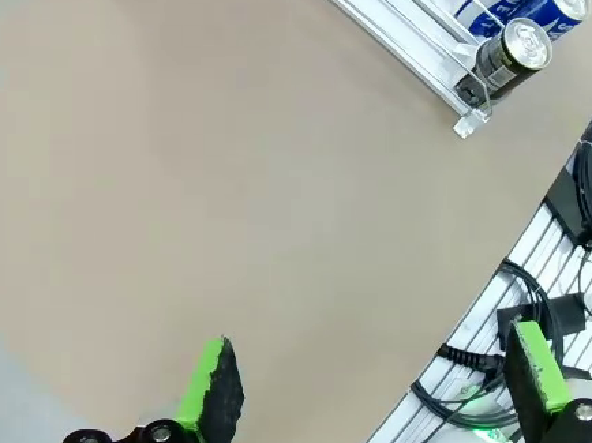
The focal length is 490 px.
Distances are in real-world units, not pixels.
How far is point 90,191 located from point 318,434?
1.060 feet

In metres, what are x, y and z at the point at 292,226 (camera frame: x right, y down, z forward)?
(-0.003, 0.005, 0.474)

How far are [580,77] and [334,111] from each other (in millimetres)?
333

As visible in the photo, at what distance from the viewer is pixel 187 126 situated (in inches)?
18.47

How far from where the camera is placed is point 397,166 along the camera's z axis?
493 mm

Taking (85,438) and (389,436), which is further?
(389,436)

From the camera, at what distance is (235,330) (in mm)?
458

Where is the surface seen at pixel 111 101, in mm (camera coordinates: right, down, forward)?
(-186, -118, 462)

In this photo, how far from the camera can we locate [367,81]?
49.7 cm

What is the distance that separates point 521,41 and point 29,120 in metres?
0.481

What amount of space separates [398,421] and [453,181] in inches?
12.92

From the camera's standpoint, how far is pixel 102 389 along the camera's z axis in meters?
0.436

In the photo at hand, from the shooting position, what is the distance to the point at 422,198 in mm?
494

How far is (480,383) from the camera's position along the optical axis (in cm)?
62.1

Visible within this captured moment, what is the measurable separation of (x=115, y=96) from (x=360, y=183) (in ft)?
0.858

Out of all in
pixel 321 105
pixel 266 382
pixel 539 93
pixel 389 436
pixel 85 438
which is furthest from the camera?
pixel 389 436

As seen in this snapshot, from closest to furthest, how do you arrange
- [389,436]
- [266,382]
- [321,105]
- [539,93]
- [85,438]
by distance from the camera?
[85,438] < [266,382] < [321,105] < [539,93] < [389,436]

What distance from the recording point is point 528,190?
0.512 m

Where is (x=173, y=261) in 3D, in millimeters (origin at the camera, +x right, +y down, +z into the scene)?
(-115, 37, 457)

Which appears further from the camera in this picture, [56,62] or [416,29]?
[416,29]

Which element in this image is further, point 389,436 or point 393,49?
point 389,436

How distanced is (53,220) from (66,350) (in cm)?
12.7

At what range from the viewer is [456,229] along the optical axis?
0.496 metres
